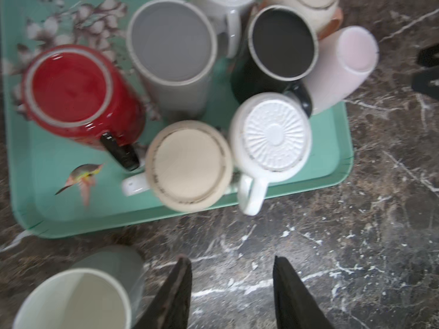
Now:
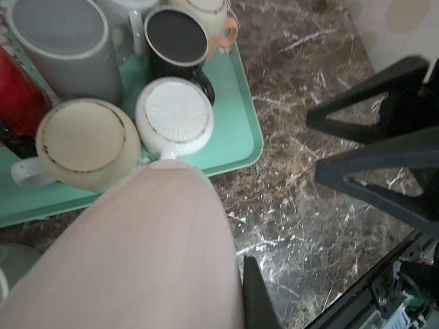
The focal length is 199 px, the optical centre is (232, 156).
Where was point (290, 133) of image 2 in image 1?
[384, 146]
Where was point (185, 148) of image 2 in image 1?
[279, 176]
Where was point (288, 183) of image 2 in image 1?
[374, 206]
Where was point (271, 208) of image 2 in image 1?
[351, 233]
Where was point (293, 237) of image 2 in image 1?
[372, 267]
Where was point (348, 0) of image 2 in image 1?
out of view
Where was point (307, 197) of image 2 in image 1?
[395, 225]
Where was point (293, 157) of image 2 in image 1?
[383, 175]
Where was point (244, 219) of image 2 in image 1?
[320, 241]
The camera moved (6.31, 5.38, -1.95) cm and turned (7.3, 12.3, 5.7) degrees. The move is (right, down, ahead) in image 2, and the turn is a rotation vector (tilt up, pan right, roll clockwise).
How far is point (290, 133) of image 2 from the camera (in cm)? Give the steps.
Match in image 1: (384, 146)
Lens distortion: small
Without the rotation = (384, 146) rotated by (-7.3, -12.3, -5.7) degrees = (325, 160)
Parallax in x = 325 − 290 = 35 px
Pixels from centre = 325 − 232 = 93 px
Depth = (focal length × move right − pixels from centre × move ahead) ÷ parallax = (199 × 6.31 − 93 × (-1.95)) ÷ 35 = (1255.69 − (-181.35)) ÷ 35 = 1437.04 ÷ 35 = 41.1 cm
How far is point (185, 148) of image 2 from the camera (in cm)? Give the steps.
Match in image 1: (279, 176)
Lens distortion: small
Without the rotation = (279, 176) rotated by (-7.3, -12.3, -5.7) degrees = (239, 199)
Parallax in x = 239 − 185 = 54 px
Pixels from centre = 239 − 232 = 7 px
Depth = (focal length × move right − pixels from centre × move ahead) ÷ parallax = (199 × 6.31 − 7 × (-1.95)) ÷ 54 = (1255.69 − (-13.65)) ÷ 54 = 1269.34 ÷ 54 = 23.5 cm
